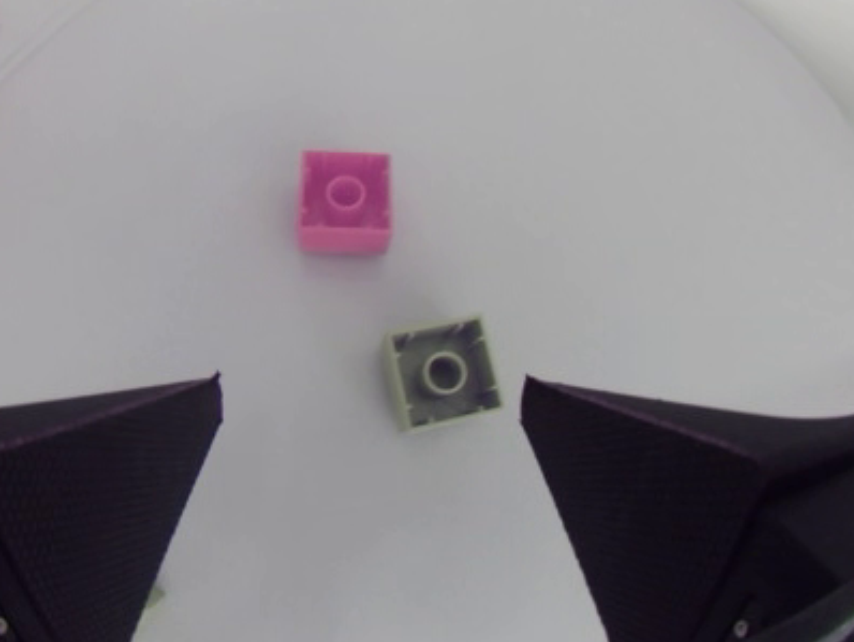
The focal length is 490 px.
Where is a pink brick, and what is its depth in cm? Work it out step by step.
Position in the image: (346, 179)
Endpoints: (343, 153), (343, 252)
Span in the image = 252 − 153 = 99 px
Physical span ≈ 3.5 cm
Distance from the camera = focal length × physical span ÷ span in the image = 490 × 3.5 ÷ 99 = 17.3 cm
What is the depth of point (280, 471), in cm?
14.9
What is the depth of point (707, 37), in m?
0.268
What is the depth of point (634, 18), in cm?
25.9
